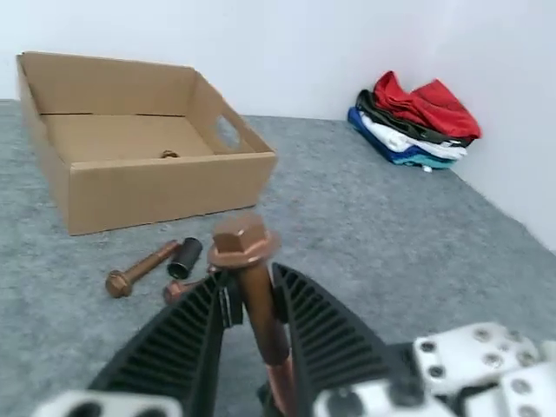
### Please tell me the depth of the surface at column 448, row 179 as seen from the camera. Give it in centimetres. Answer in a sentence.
The surface at column 448, row 179 sits 65.1 cm from the camera.

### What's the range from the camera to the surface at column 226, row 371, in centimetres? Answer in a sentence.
Looking through the camera, the surface at column 226, row 371 is about 26.3 cm away.

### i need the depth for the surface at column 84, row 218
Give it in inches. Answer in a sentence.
In this image, the depth of the surface at column 84, row 218 is roughly 11.8 in.

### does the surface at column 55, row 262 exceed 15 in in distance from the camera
No

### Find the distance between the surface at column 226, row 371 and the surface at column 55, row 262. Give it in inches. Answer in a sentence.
The surface at column 55, row 262 lies at a distance from the surface at column 226, row 371 of about 5.7 in.

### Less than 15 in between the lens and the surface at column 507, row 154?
No

